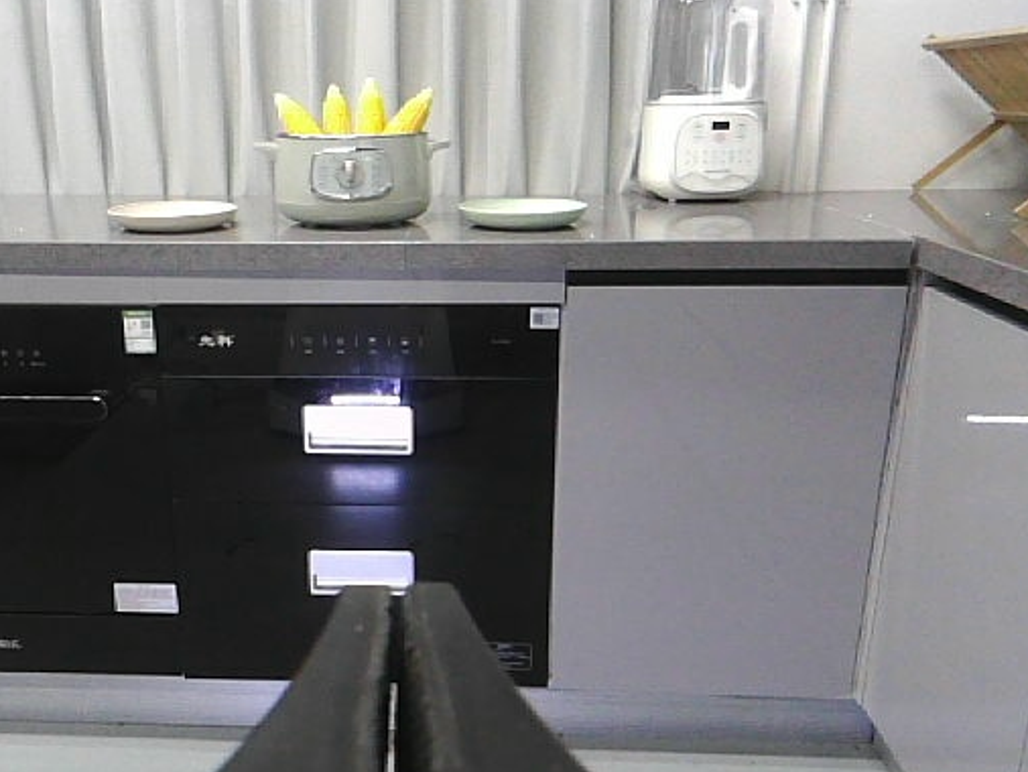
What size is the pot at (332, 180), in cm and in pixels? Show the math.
True size ≈ 23.5 cm
Opposite edges: (275, 181), (430, 179)
Apparent size = √((430 - 275)² + (181 - 179)²) = 155 px
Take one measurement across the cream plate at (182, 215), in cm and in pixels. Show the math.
True size ≈ 18.4 cm
Opposite edges: (108, 215), (232, 215)
Apparent size = 232 - 108 = 124 px
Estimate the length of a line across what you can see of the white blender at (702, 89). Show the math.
True size ≈ 21.0 cm
Opposite edges: (651, 86), (763, 93)
Apparent size = √((763 - 651)² + (93 - 86)²) = 112 px
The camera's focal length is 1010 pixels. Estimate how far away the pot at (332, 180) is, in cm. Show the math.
Depth = focal length · true size / apparent size = 1010 · 23.5 / 155 = 153.1 cm
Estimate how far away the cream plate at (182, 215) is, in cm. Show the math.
Depth = focal length · true size / apparent size = 1010 · 18.4 / 124 = 149.9 cm
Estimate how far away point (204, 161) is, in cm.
200.4
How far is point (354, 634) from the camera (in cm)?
10.2
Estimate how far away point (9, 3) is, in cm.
195.2
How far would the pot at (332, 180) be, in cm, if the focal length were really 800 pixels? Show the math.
Depth = focal length · true size / apparent size = 800 · 23.5 / 155 = 121.3 cm
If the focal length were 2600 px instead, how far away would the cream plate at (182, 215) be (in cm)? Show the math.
Depth = focal length · true size / apparent size = 2600 · 18.4 / 124 = 385.8 cm
